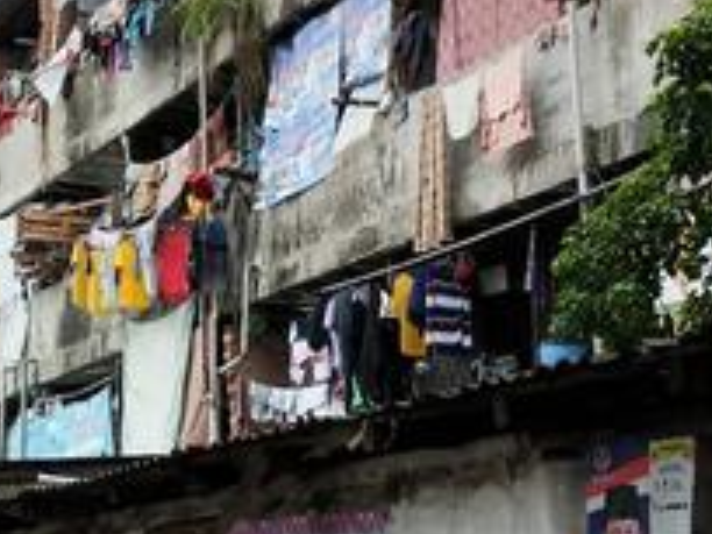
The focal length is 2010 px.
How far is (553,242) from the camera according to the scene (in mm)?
16831

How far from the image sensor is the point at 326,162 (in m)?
19.6

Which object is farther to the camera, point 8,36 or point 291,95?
point 8,36

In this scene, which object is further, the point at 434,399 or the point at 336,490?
the point at 336,490

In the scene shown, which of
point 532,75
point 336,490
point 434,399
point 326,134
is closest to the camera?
point 434,399

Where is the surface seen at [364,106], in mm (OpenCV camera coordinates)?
(81, -1530, 19148)

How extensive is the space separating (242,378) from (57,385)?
6.28 metres

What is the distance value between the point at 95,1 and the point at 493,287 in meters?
9.84

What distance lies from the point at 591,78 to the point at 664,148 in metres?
6.19

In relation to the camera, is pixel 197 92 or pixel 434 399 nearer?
pixel 434 399

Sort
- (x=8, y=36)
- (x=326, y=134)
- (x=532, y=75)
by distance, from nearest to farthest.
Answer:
(x=532, y=75) < (x=326, y=134) < (x=8, y=36)

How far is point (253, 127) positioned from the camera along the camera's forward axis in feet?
70.6

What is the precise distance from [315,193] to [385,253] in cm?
140

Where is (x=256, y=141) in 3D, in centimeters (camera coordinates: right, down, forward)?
(-106, -134, 2131)

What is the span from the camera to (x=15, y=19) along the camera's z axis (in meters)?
30.4

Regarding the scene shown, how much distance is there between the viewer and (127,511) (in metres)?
11.5

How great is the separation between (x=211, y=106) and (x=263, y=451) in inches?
546

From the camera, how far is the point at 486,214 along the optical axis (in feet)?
56.1

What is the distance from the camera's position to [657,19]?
48.4ft

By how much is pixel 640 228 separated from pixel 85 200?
60.8ft

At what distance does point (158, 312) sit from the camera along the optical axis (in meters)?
23.2

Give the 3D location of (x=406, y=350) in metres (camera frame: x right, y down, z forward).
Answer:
(0.42, 0.71, 17.32)

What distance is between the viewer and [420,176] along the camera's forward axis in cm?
1782
